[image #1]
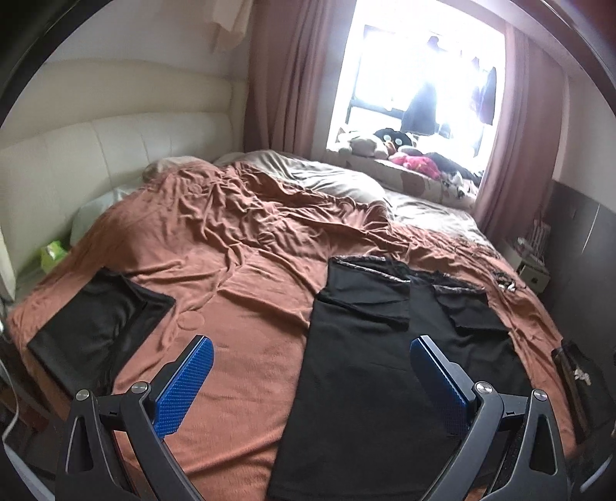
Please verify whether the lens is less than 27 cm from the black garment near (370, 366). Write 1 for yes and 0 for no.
0

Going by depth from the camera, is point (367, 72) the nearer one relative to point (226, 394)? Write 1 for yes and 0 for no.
0

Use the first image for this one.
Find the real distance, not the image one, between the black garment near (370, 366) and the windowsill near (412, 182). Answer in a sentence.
As the crow flies, the black garment near (370, 366) to the windowsill near (412, 182) is 155.8 cm.

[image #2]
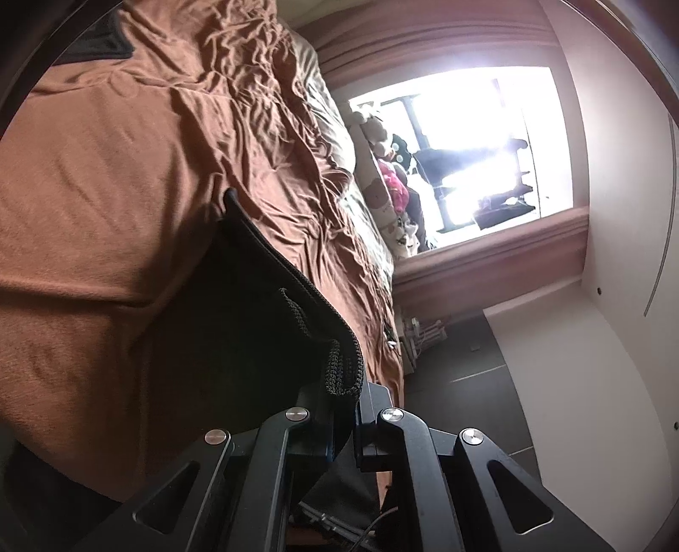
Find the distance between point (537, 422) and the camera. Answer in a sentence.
The estimated depth of point (537, 422) from the camera is 125.2 cm.

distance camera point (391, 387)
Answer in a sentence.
The range from the camera to point (391, 387) is 92.2 cm.

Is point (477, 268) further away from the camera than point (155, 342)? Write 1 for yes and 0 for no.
1

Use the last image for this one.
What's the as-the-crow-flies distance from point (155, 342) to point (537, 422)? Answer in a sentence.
Measured in 3D, the distance from point (155, 342) to point (537, 422) is 202.2 cm.

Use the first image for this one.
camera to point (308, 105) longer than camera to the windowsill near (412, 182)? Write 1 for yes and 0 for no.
0

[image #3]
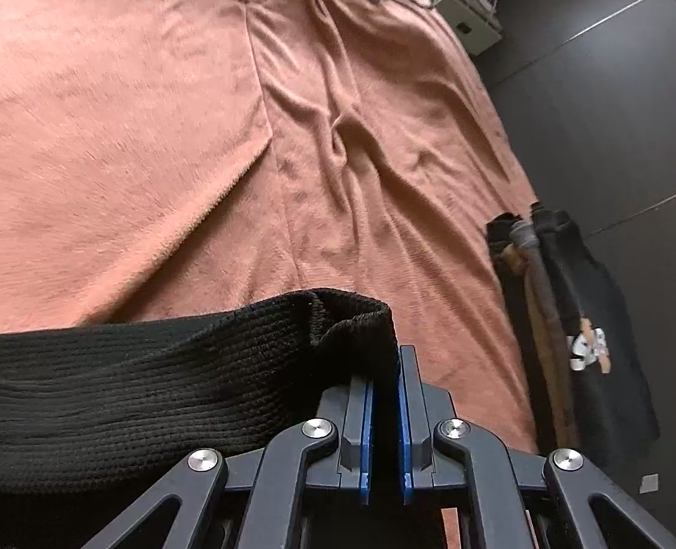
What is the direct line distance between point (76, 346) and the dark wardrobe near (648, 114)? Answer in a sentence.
As the crow flies, point (76, 346) to the dark wardrobe near (648, 114) is 146.9 cm.

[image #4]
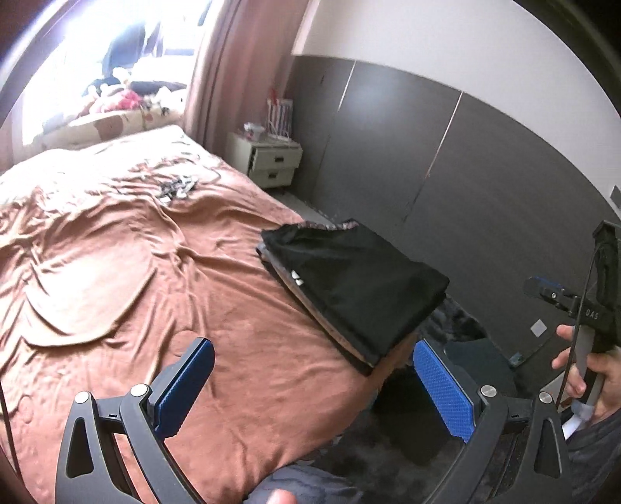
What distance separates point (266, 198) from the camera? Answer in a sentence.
The camera is separated from point (266, 198) by 75.3 cm.

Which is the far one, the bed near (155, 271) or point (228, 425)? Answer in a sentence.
Of the bed near (155, 271) and point (228, 425), the one with the larger depth is the bed near (155, 271).

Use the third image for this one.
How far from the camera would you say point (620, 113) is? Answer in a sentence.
The distance from the camera to point (620, 113) comes out to 91.4 cm.

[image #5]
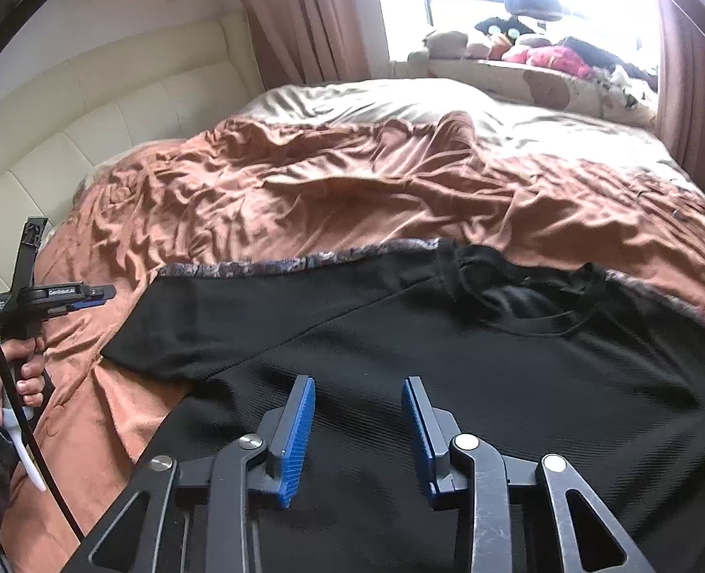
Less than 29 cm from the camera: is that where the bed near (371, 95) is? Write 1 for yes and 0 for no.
0

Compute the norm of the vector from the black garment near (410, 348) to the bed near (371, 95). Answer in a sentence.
The vector from the black garment near (410, 348) to the bed near (371, 95) has a length of 67.0 cm.

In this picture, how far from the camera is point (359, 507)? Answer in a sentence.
In this image, the depth of point (359, 507) is roughly 11.8 cm.

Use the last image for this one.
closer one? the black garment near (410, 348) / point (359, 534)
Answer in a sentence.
Comparing the black garment near (410, 348) and point (359, 534), the smaller distance from the camera belongs to point (359, 534).

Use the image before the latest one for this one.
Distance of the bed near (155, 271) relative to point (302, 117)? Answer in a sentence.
The bed near (155, 271) lies at a distance from point (302, 117) of about 160.4 cm.

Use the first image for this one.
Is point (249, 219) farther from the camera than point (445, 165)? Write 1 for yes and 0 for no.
0

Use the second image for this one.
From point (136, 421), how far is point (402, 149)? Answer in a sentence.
The estimated distance from point (402, 149) to point (136, 421) is 237.8 cm.

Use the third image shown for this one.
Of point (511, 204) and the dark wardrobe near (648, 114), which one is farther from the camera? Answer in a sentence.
Measured from the camera, the farther of the dark wardrobe near (648, 114) and point (511, 204) is the dark wardrobe near (648, 114).

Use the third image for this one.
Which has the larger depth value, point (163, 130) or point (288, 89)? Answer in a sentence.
Between point (163, 130) and point (288, 89), the one lying at greater depth is point (288, 89).

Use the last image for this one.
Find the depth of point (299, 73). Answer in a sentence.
Relative to the camera, point (299, 73) sits at a depth of 112.6 cm.

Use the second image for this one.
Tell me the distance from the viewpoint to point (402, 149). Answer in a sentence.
The estimated depth of point (402, 149) from the camera is 196.8 cm.

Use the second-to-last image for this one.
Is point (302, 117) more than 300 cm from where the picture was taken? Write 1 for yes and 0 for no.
0

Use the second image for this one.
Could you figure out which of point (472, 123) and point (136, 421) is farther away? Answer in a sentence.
Checking point (472, 123) against point (136, 421), the farther from the camera turns out to be point (472, 123).

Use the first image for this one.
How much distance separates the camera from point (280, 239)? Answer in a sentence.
Point (280, 239) has a depth from the camera of 70.0 cm.

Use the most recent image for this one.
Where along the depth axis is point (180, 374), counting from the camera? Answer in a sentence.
The camera sees point (180, 374) at a depth of 19.2 cm.

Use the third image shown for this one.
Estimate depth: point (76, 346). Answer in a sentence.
Point (76, 346) sits 11.6 cm from the camera.

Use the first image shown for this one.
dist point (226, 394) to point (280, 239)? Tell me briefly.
Straight-line distance, point (226, 394) to point (280, 239): 48.7 cm.

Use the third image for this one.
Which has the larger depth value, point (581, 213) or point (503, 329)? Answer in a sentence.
When point (581, 213) and point (503, 329) are compared by camera distance, the farther is point (581, 213).

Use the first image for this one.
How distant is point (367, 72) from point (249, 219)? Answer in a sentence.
A straight line from point (249, 219) to point (367, 72) would be 207.7 cm long.

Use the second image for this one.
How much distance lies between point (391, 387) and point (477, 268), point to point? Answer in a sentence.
Point (391, 387) and point (477, 268) are 138.0 cm apart.

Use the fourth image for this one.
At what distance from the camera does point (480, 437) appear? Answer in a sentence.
From where the picture was taken, point (480, 437) is about 4.3 cm away.

